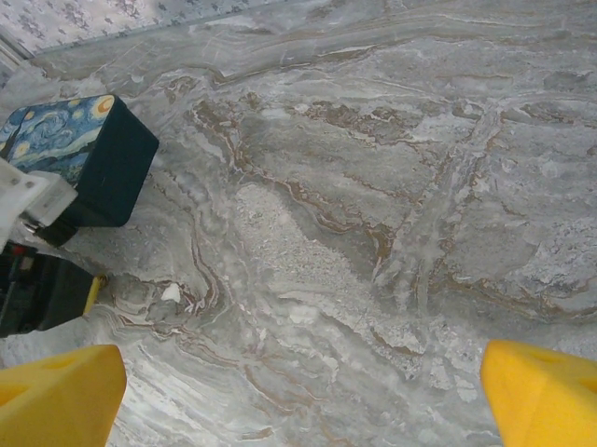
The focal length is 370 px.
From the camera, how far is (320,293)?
0.30 metres

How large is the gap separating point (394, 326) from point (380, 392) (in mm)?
47

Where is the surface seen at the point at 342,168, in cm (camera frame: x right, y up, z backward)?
(4.1, 5.3, -34.5)

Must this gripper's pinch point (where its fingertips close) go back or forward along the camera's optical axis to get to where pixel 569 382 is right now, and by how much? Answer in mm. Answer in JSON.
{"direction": "back", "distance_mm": 25}

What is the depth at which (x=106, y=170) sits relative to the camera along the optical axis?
1.243 ft

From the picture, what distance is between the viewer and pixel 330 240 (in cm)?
31.5

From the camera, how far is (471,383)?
0.774 ft

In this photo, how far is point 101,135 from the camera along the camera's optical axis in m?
0.37

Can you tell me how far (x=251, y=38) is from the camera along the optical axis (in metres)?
0.49

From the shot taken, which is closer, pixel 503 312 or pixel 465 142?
pixel 503 312

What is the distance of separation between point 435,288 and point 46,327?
30.8cm

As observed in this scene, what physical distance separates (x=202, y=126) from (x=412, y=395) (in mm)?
359

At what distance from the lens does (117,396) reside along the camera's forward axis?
9.3cm

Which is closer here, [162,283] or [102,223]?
[162,283]

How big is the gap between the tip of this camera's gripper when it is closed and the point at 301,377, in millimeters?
196

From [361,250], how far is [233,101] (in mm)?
256

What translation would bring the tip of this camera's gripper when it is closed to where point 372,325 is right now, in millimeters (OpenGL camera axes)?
(53, -41, -179)

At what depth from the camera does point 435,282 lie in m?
0.27

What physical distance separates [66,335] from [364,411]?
29.9 centimetres

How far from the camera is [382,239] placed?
0.985 ft

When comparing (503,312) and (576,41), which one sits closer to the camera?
(503,312)

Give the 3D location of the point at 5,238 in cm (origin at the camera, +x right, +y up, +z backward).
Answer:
(-21.7, -1.1, -26.6)

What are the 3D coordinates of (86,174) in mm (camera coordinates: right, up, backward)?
(-209, 48, -354)

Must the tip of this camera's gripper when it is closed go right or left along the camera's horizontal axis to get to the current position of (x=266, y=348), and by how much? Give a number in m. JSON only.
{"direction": "left", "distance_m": 0.028}

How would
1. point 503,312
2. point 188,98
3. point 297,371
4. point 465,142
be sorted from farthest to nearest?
point 188,98 > point 465,142 > point 297,371 > point 503,312

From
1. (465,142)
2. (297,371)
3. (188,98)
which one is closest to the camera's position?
(297,371)

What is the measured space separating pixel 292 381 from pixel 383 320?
82 mm
